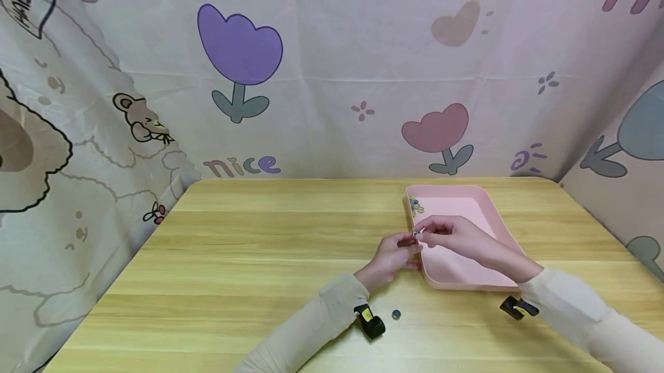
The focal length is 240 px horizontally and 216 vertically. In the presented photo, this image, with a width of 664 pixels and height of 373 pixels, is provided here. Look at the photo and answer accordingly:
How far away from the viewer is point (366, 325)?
35.3 centimetres

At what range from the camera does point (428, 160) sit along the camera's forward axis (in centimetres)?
62.6

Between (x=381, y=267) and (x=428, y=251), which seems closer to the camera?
(x=381, y=267)

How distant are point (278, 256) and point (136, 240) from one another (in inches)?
12.63

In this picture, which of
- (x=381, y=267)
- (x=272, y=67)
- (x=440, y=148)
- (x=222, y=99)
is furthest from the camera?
(x=440, y=148)

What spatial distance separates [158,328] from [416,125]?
0.64 meters

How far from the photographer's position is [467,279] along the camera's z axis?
17.06 inches

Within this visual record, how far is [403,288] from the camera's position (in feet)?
1.41

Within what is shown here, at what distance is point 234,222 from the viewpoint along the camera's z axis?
21.77 inches

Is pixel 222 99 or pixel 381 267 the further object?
pixel 222 99

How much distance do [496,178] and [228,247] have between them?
69.8 centimetres

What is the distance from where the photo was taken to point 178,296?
42.0 centimetres

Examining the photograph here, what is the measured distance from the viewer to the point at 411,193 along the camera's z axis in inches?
23.34

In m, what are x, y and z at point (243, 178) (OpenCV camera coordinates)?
(-0.270, -0.022, 0.684)

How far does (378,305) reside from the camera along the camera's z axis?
412 millimetres

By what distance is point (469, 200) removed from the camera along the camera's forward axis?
0.57 m

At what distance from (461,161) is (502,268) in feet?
1.26

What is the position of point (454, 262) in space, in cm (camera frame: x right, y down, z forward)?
(22.5, 16.7, 46.7)

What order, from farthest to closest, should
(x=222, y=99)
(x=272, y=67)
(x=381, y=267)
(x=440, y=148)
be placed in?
(x=440, y=148), (x=222, y=99), (x=272, y=67), (x=381, y=267)

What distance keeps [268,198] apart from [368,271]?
350 millimetres

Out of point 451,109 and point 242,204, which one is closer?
point 451,109

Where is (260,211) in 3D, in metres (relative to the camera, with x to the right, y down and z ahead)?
(-0.188, 0.071, 0.582)

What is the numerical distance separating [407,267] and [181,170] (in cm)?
62.2
